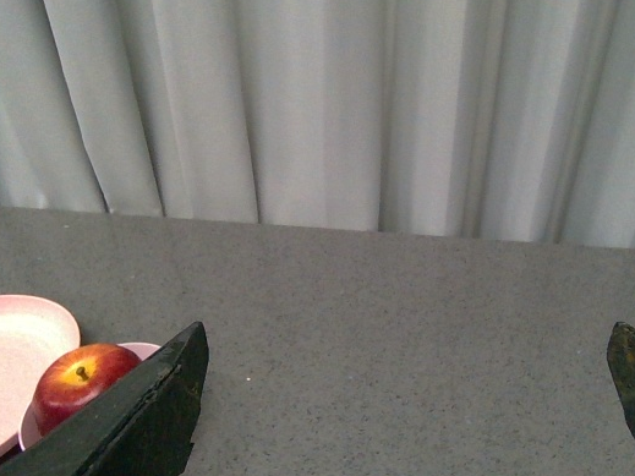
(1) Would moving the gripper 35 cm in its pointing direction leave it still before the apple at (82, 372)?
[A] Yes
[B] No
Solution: B
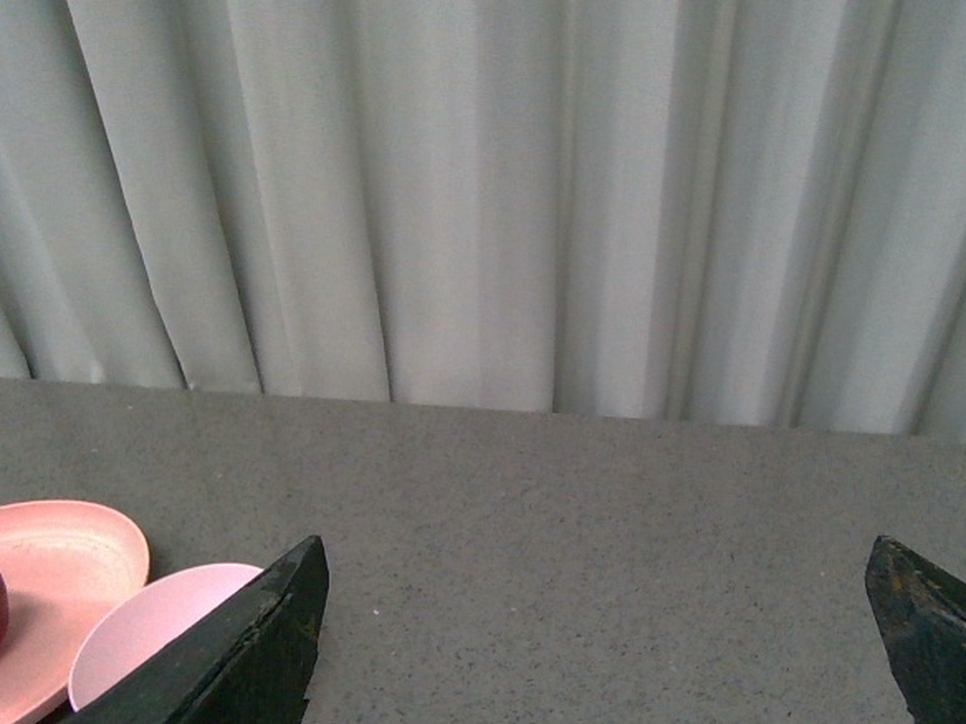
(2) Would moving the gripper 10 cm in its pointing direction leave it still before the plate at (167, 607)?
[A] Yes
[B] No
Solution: A
